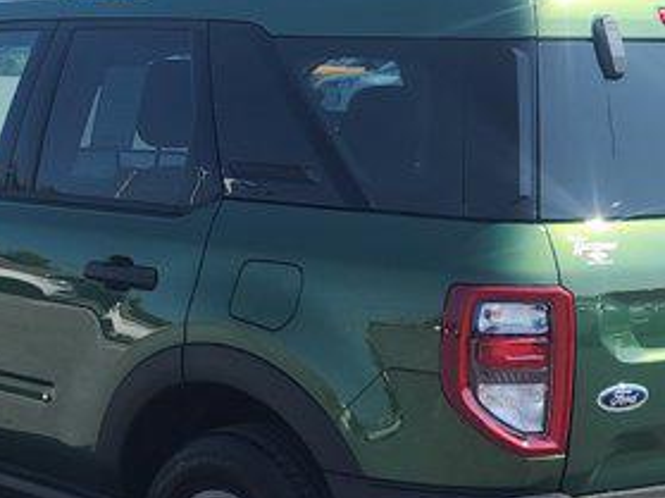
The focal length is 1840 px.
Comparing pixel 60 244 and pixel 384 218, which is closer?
pixel 384 218

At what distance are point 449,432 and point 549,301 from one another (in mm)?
343

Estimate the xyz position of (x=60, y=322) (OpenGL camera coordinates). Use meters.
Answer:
(-0.71, -0.19, -4.77)

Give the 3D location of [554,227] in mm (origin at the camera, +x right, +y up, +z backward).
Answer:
(464, 44, -3859)

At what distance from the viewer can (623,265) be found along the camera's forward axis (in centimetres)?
388

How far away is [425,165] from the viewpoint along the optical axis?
4033 mm

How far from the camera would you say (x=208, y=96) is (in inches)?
180

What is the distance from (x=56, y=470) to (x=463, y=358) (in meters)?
1.55

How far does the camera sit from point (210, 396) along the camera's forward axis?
4477 millimetres

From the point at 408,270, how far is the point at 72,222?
124 cm

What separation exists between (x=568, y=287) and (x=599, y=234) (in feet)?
0.53

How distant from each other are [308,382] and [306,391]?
0.08ft

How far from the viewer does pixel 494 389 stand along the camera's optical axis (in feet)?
12.4

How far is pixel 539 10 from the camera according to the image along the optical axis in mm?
3997

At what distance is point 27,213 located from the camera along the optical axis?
16.3 feet

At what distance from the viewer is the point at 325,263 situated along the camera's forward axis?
4.08 metres

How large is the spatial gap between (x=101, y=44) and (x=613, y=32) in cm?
156

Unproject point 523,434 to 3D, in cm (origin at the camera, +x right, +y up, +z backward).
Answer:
(40, -39, -379)

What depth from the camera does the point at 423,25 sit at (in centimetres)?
414

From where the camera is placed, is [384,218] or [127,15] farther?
[127,15]
